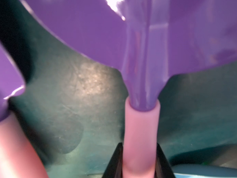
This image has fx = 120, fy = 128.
> Please compare the point at (200, 148) and the point at (112, 88) and say which is nearer to the camera. Reply in plain English.
I'd say the point at (112, 88).
> I'd like to know how much farther the point at (49, 149) is than the point at (134, 154) from where the camera is. Answer in mm. Reply in plain English.
The point at (49, 149) is 49 mm farther back.
> Would you say the point at (197, 115) sits under 200 mm away from the camera? Write 1 for yes and 0 for no.
1
> How far is the point at (196, 84) from where the picture was taken, in mm? Reply in plain English.
57 mm, roughly.
> Camera distance of the point at (200, 157), in mm? Reply in plain English.
About 102 mm from the camera.
> In three-dimensional space, how far apart are the point at (197, 115) and the point at (134, 154), in mm? Reply in plain English.
Approximately 47 mm.
